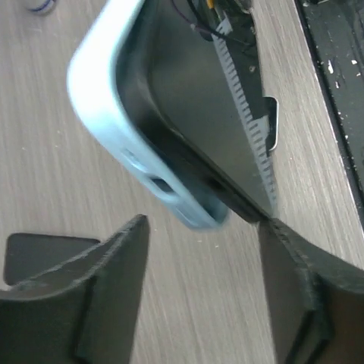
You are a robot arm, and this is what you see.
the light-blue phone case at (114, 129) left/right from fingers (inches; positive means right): -0.8
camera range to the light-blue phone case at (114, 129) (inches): 3.1
